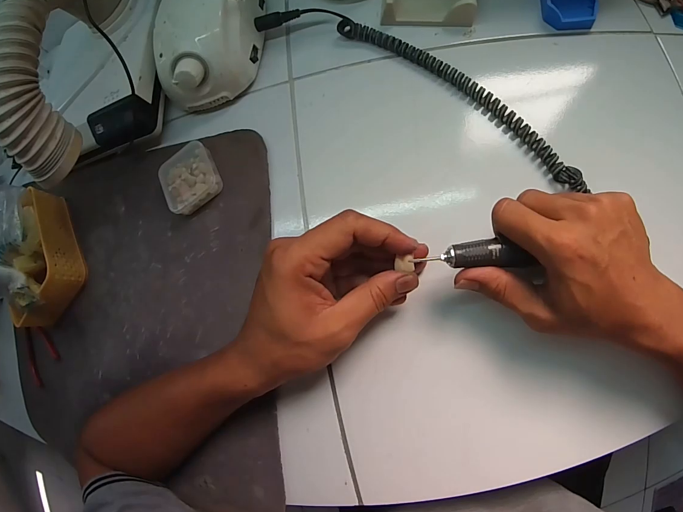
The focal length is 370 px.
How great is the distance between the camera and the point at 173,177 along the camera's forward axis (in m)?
0.332

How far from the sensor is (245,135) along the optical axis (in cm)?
32.4

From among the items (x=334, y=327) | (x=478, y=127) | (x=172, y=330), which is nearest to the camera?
(x=334, y=327)

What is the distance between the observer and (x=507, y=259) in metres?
0.229

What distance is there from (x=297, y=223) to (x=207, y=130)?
0.451 ft

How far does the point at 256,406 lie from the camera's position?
308 mm

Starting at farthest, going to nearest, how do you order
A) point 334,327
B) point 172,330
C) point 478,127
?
point 172,330
point 478,127
point 334,327

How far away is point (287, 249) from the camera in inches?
8.88

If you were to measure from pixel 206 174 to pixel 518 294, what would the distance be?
11.02 inches

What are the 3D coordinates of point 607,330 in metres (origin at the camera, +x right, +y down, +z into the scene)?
(0.167, 0.054, 0.190)

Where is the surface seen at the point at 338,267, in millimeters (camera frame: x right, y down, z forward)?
(-2, 8, 269)

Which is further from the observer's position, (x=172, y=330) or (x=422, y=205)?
(x=172, y=330)

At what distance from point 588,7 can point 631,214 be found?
0.794 ft

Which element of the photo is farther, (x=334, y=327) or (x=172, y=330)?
(x=172, y=330)

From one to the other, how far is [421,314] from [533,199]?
0.398 feet

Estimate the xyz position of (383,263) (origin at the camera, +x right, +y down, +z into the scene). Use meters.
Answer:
(0.031, 0.006, 0.274)

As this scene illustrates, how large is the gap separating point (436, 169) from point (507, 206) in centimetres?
8.3

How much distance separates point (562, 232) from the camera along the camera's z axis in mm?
189

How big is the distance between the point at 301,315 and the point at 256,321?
1.32 inches

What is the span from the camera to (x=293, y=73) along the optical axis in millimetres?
322

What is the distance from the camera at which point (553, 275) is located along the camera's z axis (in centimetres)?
19.7

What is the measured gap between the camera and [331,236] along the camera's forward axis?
0.747ft
